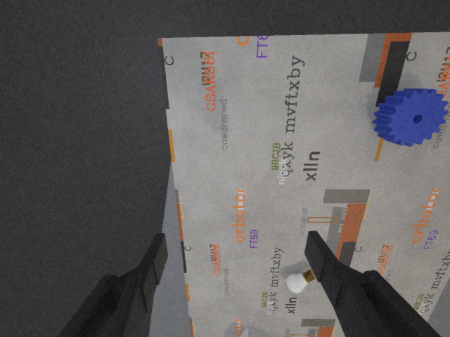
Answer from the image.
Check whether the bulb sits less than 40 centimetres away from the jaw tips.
yes
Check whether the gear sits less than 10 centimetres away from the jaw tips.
no
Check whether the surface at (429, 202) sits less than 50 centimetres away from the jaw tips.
yes
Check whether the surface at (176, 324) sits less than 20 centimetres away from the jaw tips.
no
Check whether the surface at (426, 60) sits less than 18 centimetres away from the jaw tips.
no
